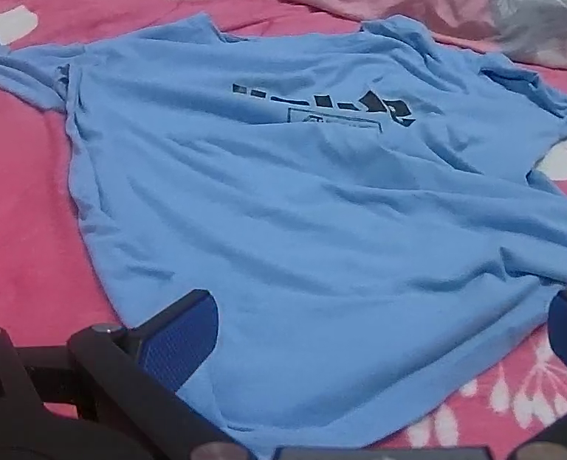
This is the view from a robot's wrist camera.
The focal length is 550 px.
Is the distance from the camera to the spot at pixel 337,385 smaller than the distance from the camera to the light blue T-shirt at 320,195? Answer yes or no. Yes
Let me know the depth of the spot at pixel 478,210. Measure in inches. About 13.8 in
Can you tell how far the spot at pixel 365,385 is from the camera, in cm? About 24.2 cm
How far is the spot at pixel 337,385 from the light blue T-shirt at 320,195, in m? About 0.153 m
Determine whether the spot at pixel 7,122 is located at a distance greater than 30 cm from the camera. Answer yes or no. Yes
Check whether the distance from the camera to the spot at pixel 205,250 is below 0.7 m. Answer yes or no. Yes
